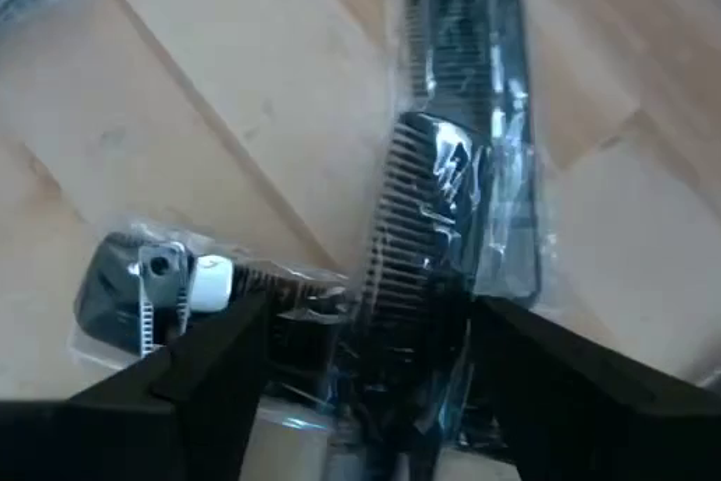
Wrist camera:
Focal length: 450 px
If I'm looking through this camera, how far away is the silver nail clipper seen at [159, 285]?
1) 4 centimeters 2) 11 centimeters 3) 6 centimeters
=> 2)
Do I correct left or right to get aligned with the silver nail clipper seen at [159, 285]?
1) right 2) left
=> 2)
